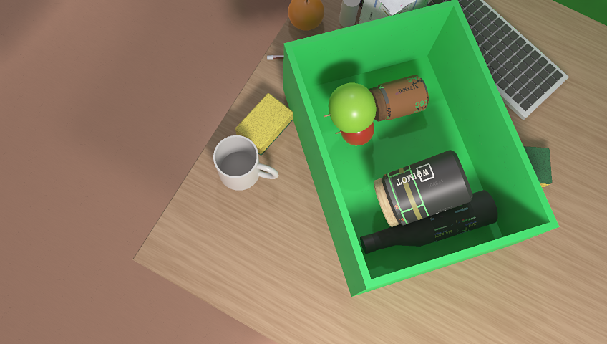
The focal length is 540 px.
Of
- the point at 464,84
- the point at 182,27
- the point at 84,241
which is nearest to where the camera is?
the point at 464,84

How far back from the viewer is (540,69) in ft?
3.393

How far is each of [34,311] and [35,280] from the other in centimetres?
9.3

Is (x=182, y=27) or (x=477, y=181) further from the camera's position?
(x=182, y=27)

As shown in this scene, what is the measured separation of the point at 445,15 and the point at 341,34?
7.51 inches

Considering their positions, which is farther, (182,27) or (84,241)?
(182,27)

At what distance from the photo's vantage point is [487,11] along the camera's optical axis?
1064mm

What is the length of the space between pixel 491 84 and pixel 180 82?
1.273 metres

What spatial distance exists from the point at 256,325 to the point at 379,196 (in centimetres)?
29.6

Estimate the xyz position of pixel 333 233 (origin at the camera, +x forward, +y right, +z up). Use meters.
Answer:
(0.908, 0.050, -0.104)

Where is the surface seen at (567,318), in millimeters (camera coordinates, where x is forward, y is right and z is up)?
(914, 450, -249)

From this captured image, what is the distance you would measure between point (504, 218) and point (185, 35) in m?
1.395

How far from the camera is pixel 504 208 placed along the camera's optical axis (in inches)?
35.80

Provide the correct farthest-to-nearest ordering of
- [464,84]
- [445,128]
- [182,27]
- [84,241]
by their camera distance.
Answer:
[182,27]
[84,241]
[445,128]
[464,84]

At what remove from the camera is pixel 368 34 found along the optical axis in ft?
2.911

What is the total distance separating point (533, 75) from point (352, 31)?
0.398m

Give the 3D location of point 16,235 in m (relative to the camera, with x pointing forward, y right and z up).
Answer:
(1.703, -0.912, -0.201)

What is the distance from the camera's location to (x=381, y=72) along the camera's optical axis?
3.382 feet

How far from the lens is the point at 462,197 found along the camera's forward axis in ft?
2.714

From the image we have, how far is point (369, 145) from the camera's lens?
987 mm

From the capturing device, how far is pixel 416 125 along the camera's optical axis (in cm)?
100.2

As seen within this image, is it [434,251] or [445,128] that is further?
[445,128]

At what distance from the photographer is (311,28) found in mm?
1024
